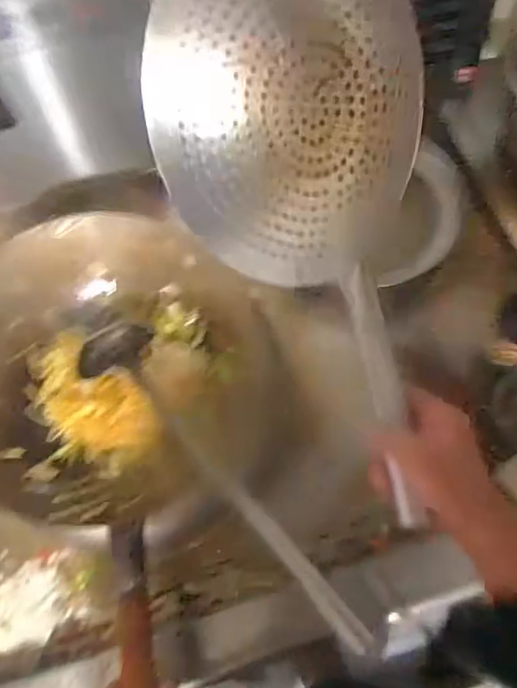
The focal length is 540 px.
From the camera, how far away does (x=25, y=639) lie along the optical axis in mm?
655

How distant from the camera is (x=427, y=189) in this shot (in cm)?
82.7

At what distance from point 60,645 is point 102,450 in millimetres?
241

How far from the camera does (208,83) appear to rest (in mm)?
560

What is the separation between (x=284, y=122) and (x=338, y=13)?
11.1 centimetres

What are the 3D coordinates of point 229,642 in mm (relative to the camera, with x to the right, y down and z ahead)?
(-36, 372, 657)

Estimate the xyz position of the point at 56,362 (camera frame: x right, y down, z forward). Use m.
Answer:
(-0.270, 0.027, 0.750)

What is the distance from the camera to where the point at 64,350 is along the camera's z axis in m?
0.754

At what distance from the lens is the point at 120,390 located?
71.4 centimetres

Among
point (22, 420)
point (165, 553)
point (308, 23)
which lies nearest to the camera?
point (308, 23)

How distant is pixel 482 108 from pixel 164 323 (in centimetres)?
59.8

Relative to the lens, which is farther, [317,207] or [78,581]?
[78,581]

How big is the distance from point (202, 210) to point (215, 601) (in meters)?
0.470

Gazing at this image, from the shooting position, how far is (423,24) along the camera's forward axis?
0.788 metres

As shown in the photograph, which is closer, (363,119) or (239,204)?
(363,119)

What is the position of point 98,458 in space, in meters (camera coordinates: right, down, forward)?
(-0.201, 0.147, 0.695)

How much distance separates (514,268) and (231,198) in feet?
1.359

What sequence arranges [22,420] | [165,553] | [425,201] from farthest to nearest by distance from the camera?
[425,201] → [22,420] → [165,553]

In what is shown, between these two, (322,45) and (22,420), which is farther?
(22,420)

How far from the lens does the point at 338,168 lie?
20.94 inches

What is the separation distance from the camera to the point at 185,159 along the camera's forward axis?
1.926ft

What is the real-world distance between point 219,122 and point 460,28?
0.457 metres

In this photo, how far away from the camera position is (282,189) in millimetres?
570
